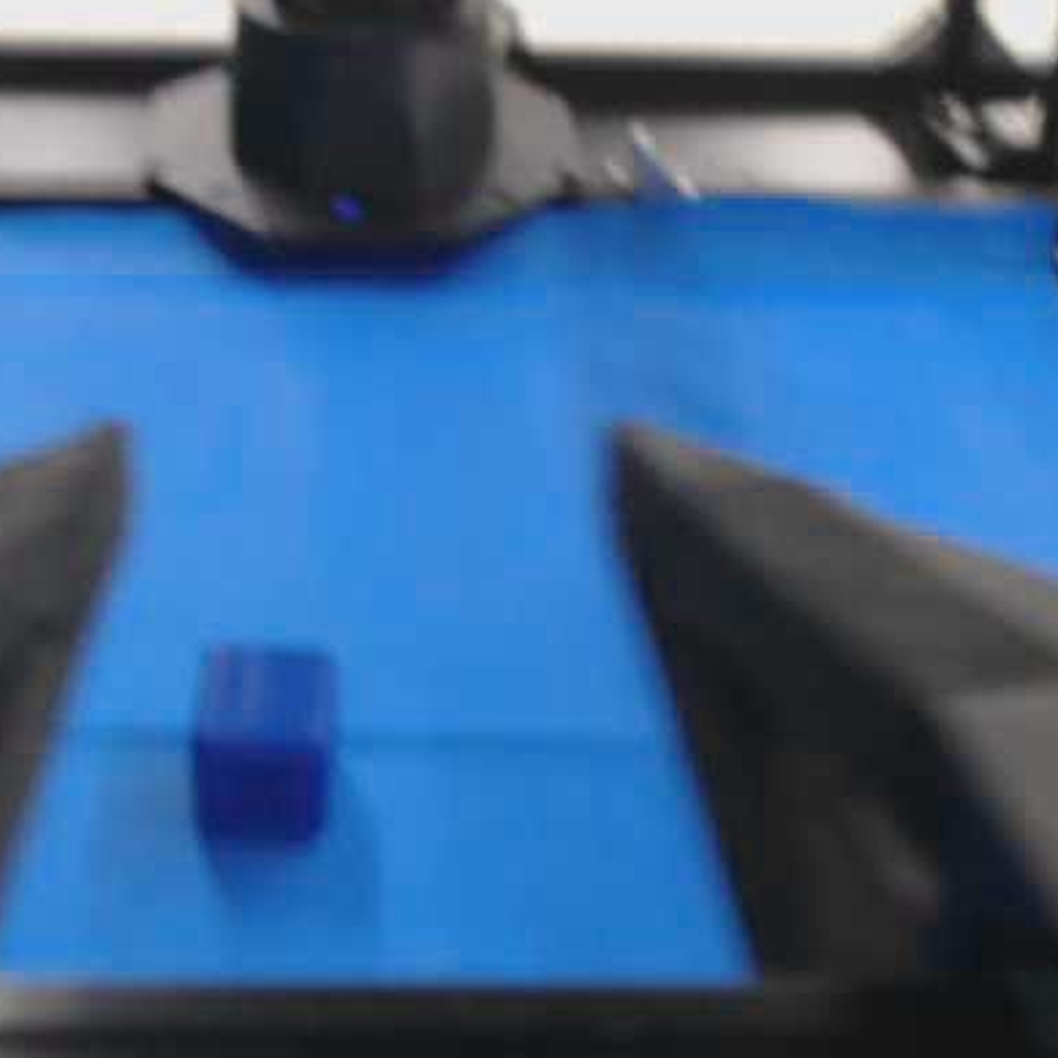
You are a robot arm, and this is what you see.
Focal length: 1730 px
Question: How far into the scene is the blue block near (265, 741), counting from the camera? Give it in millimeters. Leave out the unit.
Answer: 473

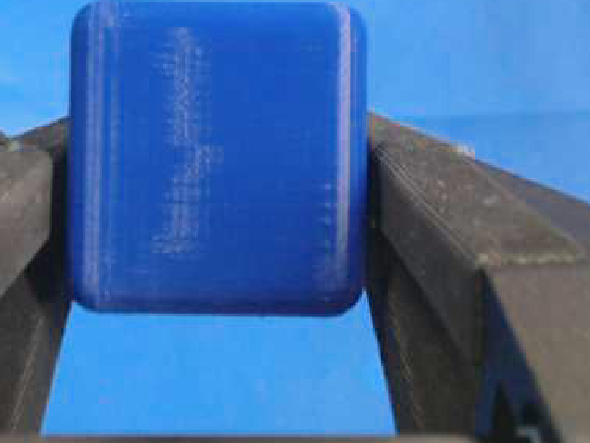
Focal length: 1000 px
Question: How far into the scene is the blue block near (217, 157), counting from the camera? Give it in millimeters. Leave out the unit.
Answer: 128

